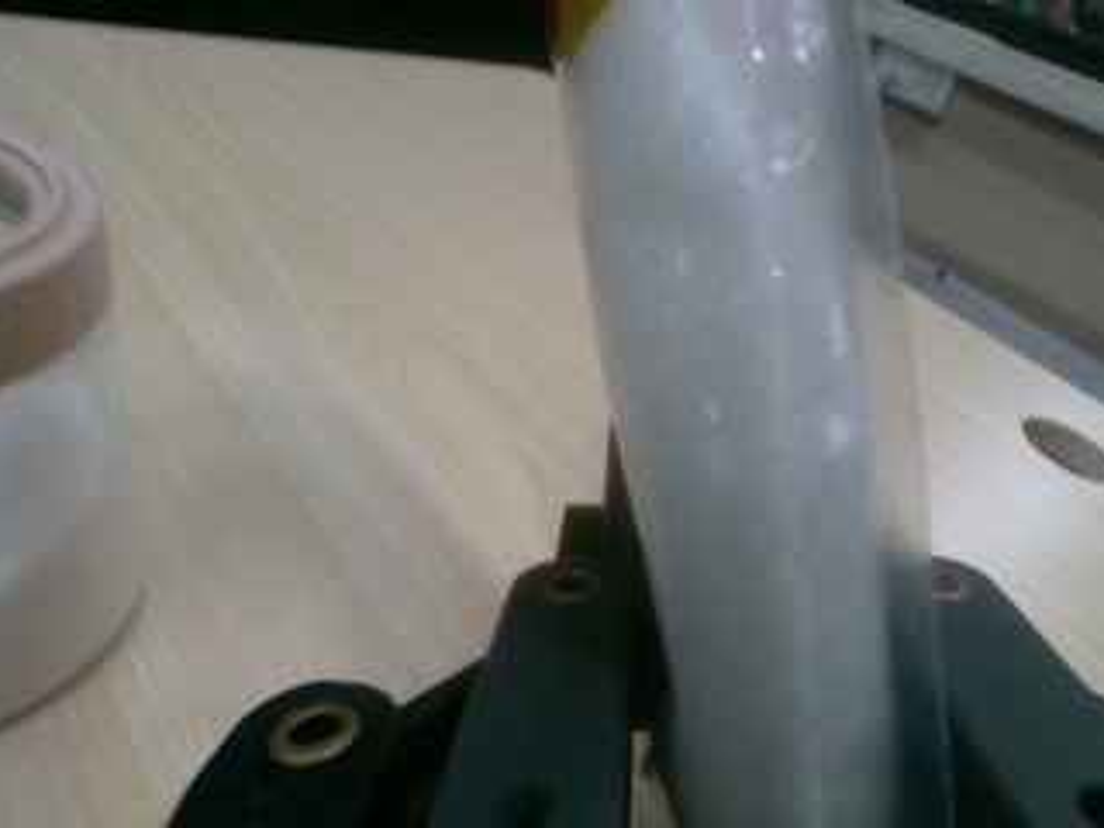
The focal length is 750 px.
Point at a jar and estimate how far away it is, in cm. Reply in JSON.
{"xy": [25, 557], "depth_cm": 12.8}
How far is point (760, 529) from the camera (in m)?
0.062
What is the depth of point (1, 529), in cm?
12.1
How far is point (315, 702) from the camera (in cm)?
6.4
